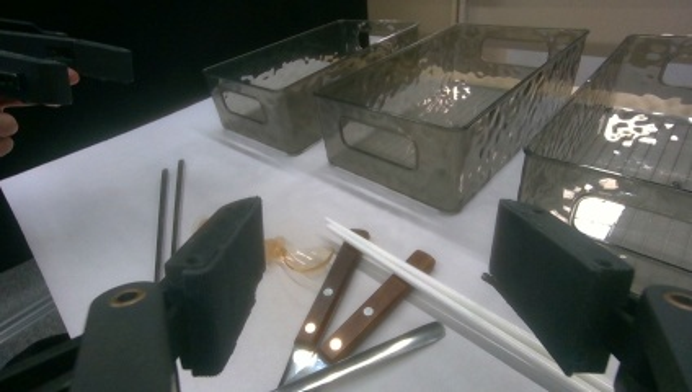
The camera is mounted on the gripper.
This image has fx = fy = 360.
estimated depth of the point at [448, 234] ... 27 centimetres.
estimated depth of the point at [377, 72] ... 38 centimetres.
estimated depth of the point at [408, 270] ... 24 centimetres.
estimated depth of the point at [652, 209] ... 17 centimetres.
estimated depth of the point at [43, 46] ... 25 centimetres.
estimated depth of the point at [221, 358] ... 7 centimetres.
